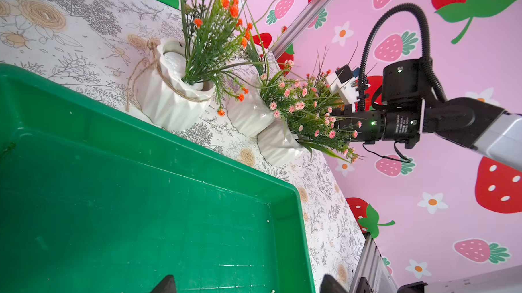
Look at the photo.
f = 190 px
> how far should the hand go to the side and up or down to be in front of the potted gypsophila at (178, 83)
Left 87 millimetres / up 74 millimetres.
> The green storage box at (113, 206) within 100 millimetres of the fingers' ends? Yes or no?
No.
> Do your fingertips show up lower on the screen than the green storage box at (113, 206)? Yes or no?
Yes.
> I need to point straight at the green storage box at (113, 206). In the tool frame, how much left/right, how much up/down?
Left 146 millimetres / down 34 millimetres.
